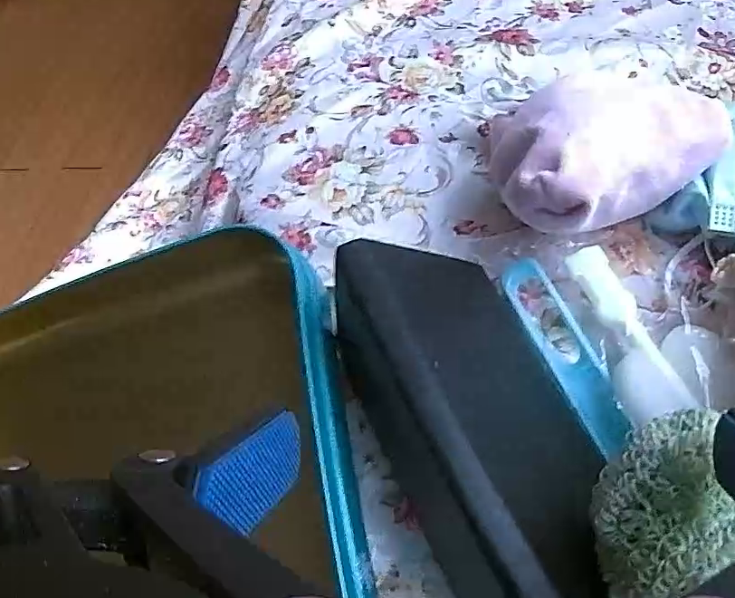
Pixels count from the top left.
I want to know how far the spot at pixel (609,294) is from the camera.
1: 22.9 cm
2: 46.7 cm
1
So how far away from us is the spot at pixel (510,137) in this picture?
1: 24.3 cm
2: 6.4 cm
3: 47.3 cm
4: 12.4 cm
1
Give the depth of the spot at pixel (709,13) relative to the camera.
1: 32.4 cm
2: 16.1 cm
1
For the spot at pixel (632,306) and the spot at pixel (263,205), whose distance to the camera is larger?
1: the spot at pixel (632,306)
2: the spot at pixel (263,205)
2
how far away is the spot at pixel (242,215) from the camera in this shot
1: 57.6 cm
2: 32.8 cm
2
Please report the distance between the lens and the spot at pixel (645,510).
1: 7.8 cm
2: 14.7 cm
2
